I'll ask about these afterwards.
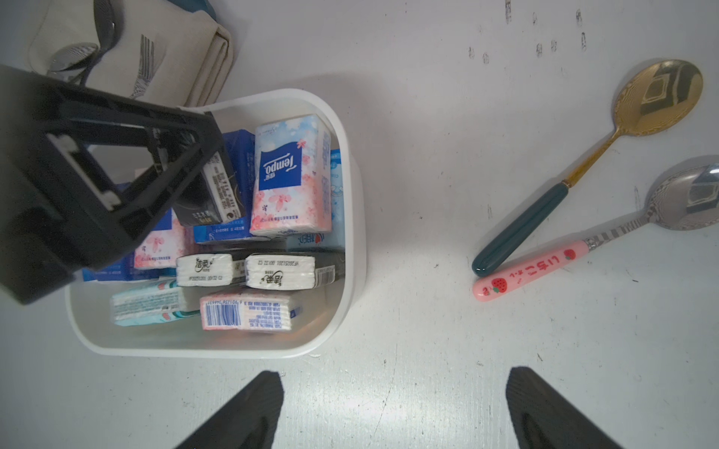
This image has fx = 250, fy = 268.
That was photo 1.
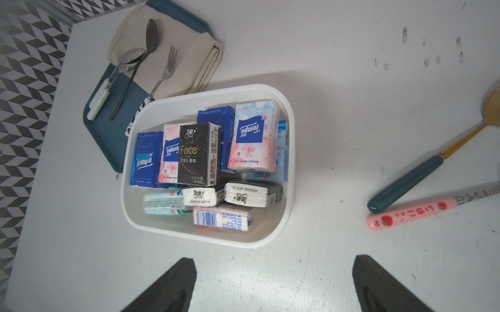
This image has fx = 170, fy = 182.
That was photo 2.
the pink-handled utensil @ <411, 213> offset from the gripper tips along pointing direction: 3.1in.
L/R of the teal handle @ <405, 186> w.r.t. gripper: Right.
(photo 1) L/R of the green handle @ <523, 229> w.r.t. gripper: Right.
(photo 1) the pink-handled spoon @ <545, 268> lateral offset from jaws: 4.6in right.
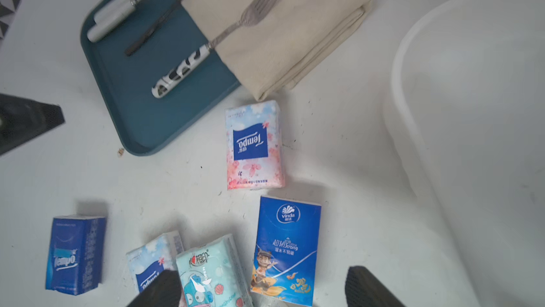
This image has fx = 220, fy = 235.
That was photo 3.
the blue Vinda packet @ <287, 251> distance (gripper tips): 3.8in.
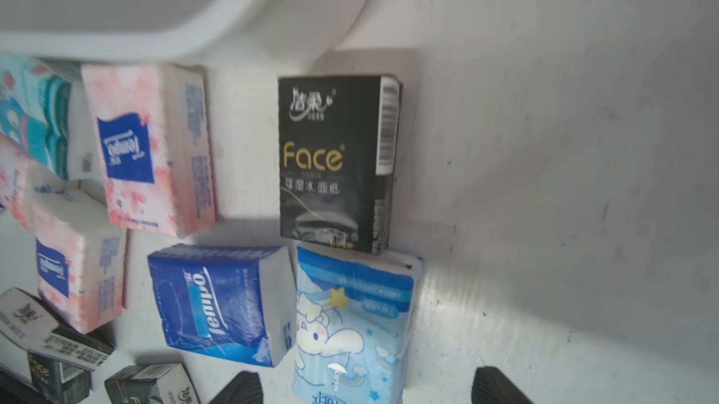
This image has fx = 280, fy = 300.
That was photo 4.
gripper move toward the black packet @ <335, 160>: 0.3in left / 2.3in up / 1.8in forward.
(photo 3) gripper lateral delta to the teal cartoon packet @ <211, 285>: 1.3in left.
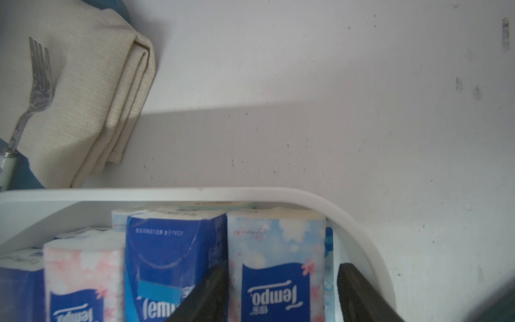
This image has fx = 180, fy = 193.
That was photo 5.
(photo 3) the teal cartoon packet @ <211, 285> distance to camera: 7.5in.
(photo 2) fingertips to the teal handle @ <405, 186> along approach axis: 3.7in.
